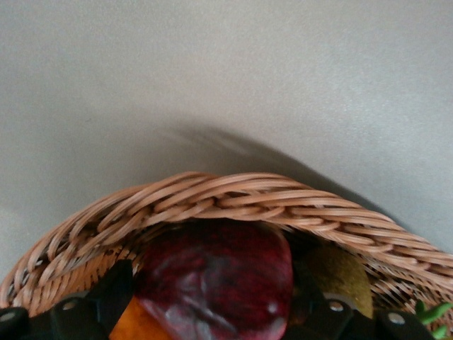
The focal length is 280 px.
Sideways, where's the dark red apple at (214, 279) compared to the fingertips?
Right 0.4 centimetres
What is the distance between the camera and the dark red apple at (214, 279)?
11.9 centimetres
